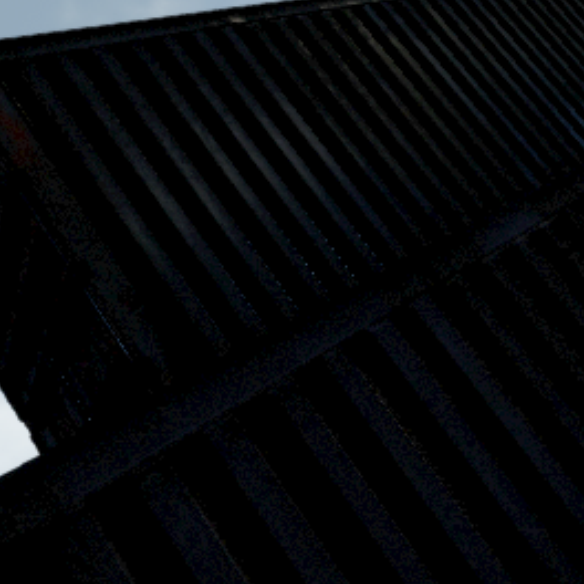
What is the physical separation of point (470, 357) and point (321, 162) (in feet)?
9.22

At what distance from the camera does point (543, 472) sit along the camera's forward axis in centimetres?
302

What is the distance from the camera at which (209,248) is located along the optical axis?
474 centimetres

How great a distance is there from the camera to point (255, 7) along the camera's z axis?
20.5 ft

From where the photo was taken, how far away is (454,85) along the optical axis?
6.97 m

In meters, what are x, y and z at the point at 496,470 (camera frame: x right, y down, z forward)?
(0.86, 0.75, 2.93)

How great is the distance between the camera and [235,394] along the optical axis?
103 inches

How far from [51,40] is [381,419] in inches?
150

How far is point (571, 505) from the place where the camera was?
9.83 ft

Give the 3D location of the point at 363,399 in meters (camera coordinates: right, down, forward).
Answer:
(0.30, 0.44, 2.85)

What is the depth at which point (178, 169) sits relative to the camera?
4981mm

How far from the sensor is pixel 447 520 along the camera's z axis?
2.71 m

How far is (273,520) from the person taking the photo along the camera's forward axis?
2.44 meters

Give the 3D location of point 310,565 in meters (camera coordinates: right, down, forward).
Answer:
(0.07, 0.93, 2.42)
